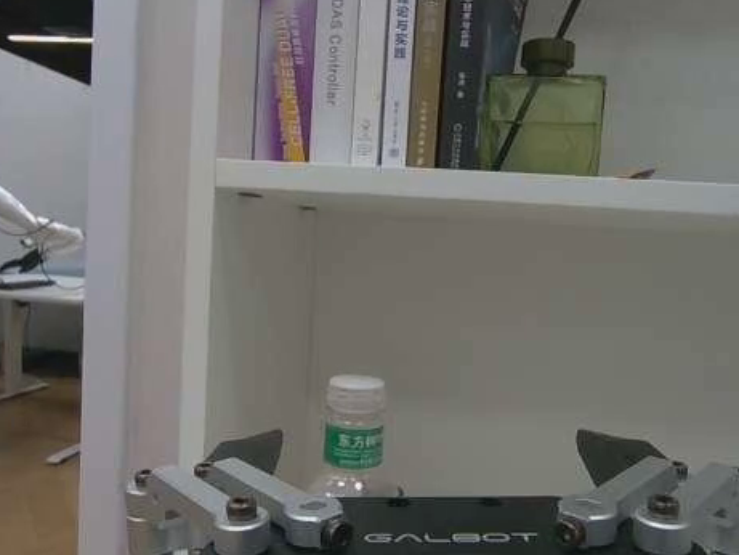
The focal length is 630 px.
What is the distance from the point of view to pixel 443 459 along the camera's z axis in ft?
2.059

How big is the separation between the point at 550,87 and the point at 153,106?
1.399ft

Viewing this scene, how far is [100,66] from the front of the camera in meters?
0.678

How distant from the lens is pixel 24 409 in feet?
11.100

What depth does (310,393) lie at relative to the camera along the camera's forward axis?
2.135 feet

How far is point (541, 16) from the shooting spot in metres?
0.595

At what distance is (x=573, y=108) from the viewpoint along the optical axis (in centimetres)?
47.2

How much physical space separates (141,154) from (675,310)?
56.8cm

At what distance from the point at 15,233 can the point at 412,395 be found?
261.2 cm

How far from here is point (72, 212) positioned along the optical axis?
458.0cm

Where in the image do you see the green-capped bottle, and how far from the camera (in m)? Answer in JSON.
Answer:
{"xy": [356, 438], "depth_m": 0.419}

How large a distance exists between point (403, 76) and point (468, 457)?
37.7cm

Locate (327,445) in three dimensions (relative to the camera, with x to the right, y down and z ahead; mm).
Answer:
(-28, 114, 427)

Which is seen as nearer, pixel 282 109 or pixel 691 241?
pixel 282 109

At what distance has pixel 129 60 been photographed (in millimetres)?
679

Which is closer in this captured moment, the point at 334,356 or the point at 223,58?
the point at 223,58

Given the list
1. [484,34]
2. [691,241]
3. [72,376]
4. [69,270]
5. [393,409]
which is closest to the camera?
[484,34]

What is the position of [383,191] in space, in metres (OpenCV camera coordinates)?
(0.009, -0.053, 0.390)
